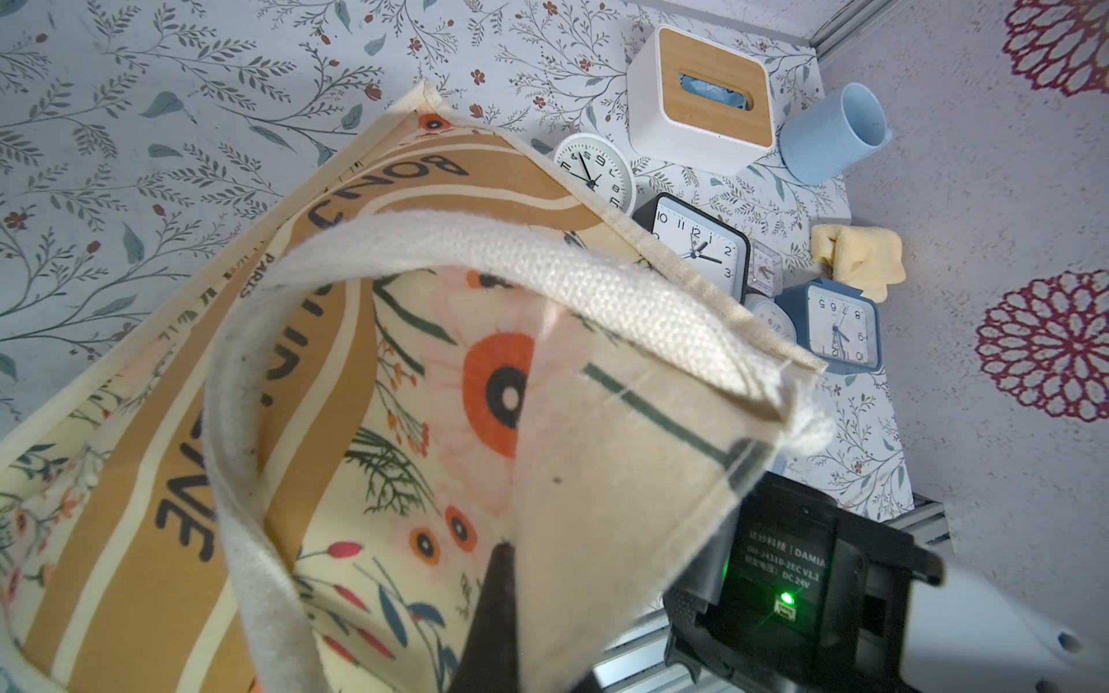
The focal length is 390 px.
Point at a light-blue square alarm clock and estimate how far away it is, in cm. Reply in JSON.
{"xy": [829, 311], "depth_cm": 51.5}
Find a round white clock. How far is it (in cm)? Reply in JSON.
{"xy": [587, 155], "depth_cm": 41.3}
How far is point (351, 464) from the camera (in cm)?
12.4
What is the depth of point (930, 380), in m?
0.60
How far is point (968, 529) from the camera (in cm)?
58.2
